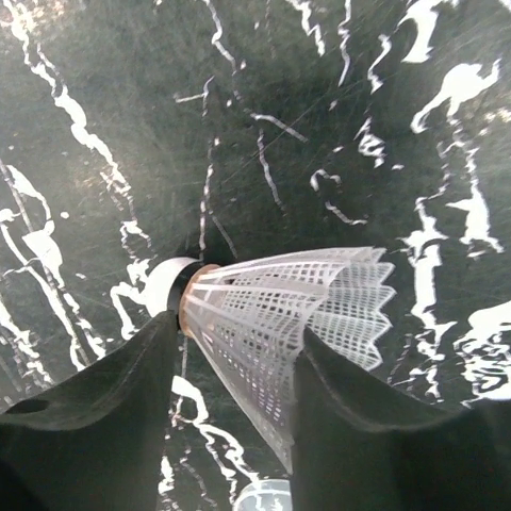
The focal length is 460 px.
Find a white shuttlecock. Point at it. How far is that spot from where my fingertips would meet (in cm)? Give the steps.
Where the fingertips would meet: at (225, 322), depth ≈ 14.9 cm
White shuttlecock: at (247, 303), depth ≈ 13.7 cm
Ahead = object depth − fingertip depth = 13.7 − 14.9 = -1.2 cm
Right of the fingertips ≈ 0.7 cm
Down from the fingertips ≈ -0.7 cm
Total distance = √(ahead² + right² + down²) = √((-1.2)² + 0.7² + (-0.7)²) = 1.6 cm
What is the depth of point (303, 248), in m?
0.155
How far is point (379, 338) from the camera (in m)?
0.168
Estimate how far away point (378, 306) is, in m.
0.160
